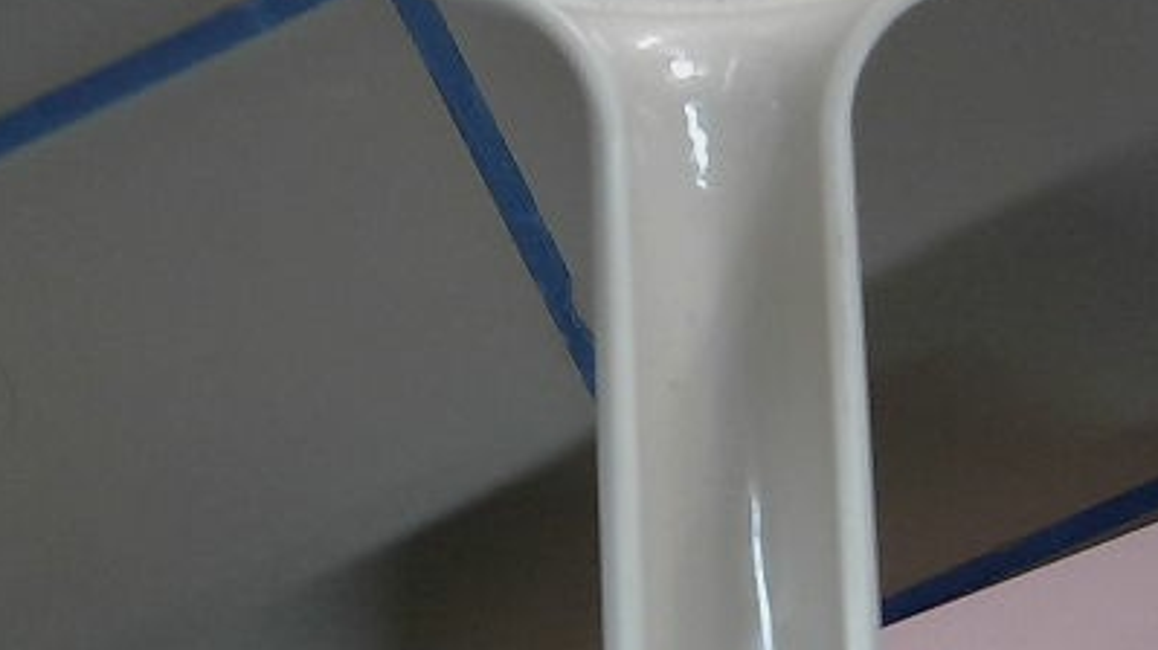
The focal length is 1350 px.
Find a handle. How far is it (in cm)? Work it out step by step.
Pixel: (738, 558)
Endpoints: (602, 524), (871, 513)
Apparent span = sqrt((871 - 602)^2 + (524 - 513)^2) = 269 px
Actual span ≈ 3.0 cm
Distance = focal length * actual span / apparent span = 1350 * 3.0 / 269 = 15.1 cm
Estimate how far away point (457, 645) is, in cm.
40.1
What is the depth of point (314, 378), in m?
0.375
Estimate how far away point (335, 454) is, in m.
0.382
